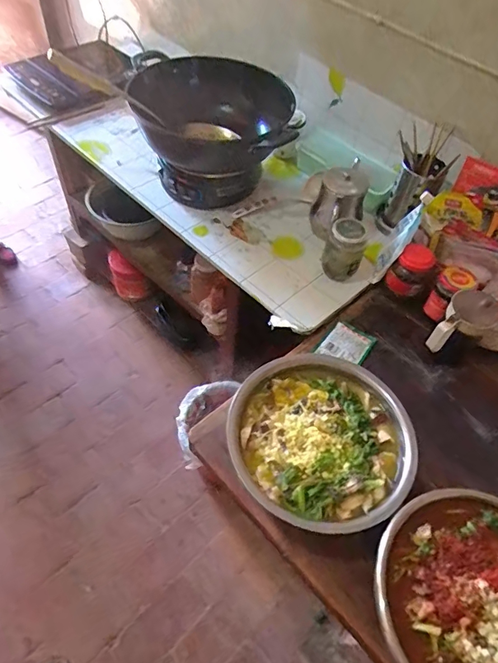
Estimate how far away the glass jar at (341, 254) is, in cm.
94.1
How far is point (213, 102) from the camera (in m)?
1.00
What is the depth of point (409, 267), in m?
0.91
